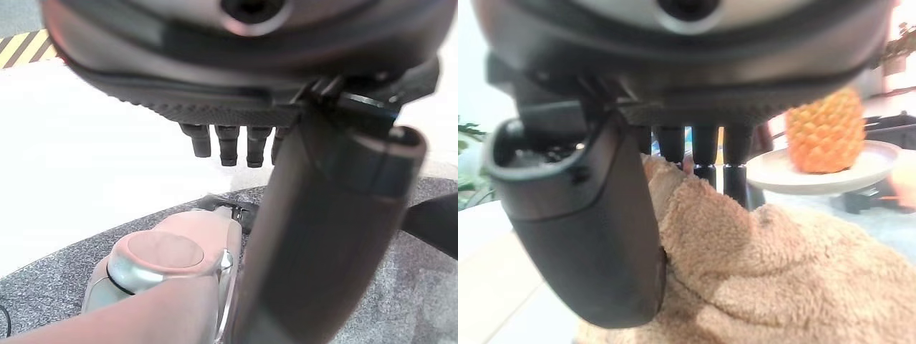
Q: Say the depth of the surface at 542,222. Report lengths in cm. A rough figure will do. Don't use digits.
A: Four centimetres.
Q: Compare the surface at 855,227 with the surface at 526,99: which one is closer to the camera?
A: The surface at 526,99.
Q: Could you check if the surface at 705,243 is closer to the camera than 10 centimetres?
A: Yes.
